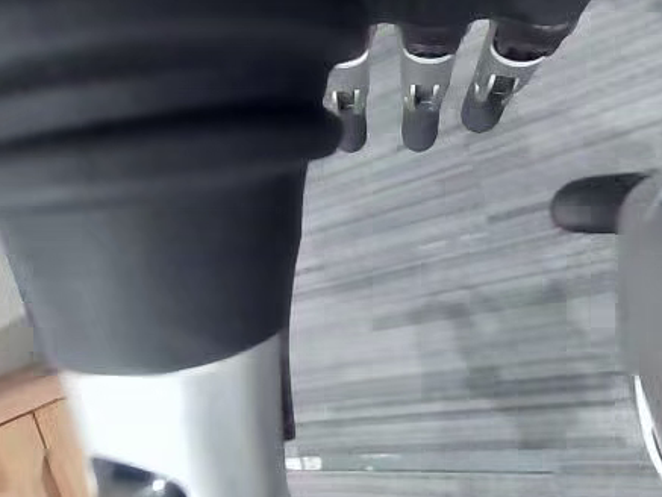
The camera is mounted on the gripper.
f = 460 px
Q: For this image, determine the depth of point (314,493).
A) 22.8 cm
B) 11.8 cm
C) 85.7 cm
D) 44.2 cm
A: C
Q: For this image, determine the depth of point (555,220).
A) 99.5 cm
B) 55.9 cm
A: B
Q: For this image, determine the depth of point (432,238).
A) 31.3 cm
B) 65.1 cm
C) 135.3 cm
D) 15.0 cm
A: B
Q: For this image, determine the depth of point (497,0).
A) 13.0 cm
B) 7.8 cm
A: B
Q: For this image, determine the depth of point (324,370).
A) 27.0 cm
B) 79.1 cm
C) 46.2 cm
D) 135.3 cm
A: B
